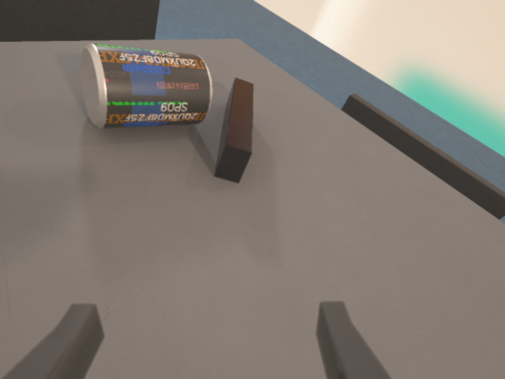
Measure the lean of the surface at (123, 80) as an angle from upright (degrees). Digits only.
40

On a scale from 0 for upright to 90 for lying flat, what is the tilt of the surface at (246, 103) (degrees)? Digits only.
90

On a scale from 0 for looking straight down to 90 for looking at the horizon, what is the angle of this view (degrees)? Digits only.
50

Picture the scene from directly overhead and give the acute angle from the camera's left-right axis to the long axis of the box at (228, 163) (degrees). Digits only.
89

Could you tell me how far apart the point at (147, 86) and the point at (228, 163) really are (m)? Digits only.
0.100

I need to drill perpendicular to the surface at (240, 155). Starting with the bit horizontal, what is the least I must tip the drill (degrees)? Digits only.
0

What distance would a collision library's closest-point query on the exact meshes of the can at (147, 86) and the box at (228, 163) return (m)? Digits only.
0.021

